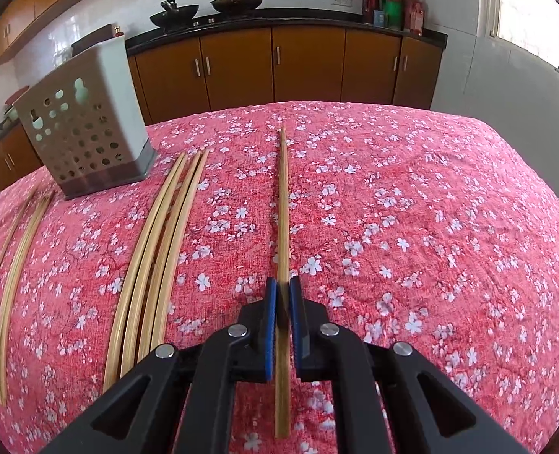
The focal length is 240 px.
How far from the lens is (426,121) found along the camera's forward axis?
294 mm

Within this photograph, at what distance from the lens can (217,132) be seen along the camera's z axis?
25.3 cm

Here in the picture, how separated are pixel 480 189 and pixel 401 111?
0.634 ft

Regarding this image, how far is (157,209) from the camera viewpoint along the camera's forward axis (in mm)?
169

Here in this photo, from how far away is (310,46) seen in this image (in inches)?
39.48

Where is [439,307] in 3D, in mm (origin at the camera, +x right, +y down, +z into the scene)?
(96, 49, 113)

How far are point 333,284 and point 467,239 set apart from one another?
0.405 ft

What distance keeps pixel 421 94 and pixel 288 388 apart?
6.040 ft

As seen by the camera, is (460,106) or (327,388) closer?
(327,388)

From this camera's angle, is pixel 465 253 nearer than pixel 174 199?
Yes

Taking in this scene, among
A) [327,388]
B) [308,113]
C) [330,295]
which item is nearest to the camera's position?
[327,388]

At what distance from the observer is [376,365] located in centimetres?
6.5

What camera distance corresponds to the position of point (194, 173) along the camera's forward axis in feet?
0.665

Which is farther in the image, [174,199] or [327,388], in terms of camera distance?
[174,199]

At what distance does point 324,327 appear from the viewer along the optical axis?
0.079 meters

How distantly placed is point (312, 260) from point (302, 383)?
73mm

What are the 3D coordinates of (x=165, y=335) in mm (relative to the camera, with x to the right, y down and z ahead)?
(-64, 61, 111)

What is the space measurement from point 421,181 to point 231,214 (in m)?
0.175

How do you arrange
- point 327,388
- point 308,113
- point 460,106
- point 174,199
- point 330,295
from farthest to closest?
point 460,106 → point 308,113 → point 174,199 → point 330,295 → point 327,388

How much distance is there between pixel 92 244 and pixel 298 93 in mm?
1368

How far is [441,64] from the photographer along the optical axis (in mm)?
1045

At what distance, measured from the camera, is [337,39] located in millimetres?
974

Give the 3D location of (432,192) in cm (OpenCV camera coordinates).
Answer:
(14.1, -3.2, 18.3)
